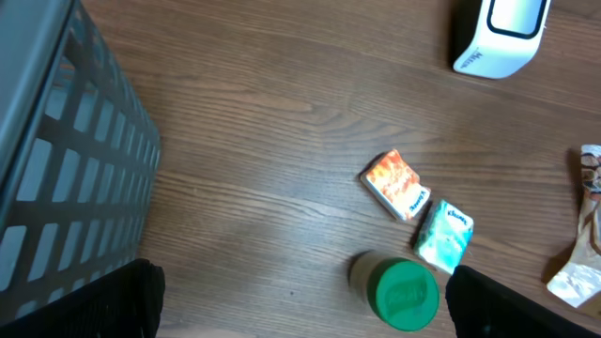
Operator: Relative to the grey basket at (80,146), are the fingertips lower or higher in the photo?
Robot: lower
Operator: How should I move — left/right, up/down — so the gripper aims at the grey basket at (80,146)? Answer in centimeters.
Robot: left 11.5 centimetres, up 1.4 centimetres
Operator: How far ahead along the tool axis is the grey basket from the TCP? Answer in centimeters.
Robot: 7.6 centimetres
